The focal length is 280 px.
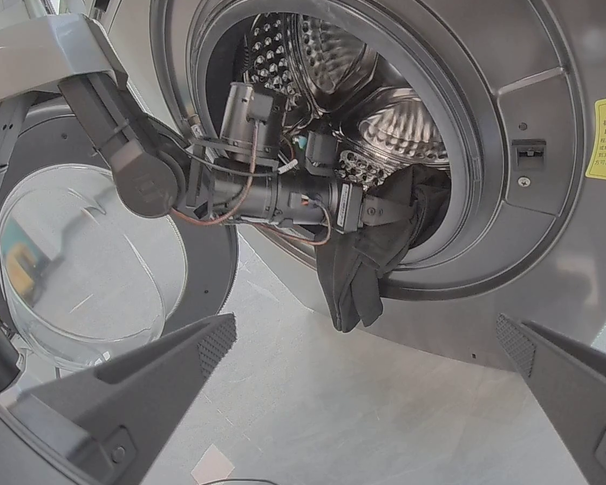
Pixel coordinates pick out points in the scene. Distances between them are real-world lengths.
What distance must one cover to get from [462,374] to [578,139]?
19.39 inches

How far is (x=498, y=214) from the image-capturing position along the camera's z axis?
0.181 m

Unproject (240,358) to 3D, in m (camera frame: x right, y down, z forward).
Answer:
(-0.170, 0.310, 0.749)

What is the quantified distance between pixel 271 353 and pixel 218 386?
172mm

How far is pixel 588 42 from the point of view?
6.1 centimetres

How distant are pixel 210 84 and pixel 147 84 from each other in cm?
14.5

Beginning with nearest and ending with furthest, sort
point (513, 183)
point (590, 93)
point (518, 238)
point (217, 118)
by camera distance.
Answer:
point (590, 93) → point (513, 183) → point (518, 238) → point (217, 118)

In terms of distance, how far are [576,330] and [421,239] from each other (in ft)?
0.717

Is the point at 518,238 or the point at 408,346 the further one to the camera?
the point at 408,346

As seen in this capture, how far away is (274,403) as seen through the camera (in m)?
0.616

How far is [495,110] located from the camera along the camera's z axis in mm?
124

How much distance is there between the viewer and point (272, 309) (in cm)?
80.8

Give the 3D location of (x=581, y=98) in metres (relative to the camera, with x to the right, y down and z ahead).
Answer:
(0.137, -0.065, 0.082)

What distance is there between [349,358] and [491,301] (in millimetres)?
398

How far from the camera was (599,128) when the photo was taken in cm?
8.6

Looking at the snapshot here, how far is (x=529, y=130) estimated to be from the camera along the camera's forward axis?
0.391ft

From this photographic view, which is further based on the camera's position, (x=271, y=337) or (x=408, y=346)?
(x=271, y=337)

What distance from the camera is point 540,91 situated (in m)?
0.097

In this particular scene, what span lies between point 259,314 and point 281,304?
0.242 feet

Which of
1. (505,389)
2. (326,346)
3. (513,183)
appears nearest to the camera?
(513,183)

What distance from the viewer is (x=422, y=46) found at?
0.389 feet

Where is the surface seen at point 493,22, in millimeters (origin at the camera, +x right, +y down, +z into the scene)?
(90, -104, 87)

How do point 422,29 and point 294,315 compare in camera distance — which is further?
point 294,315
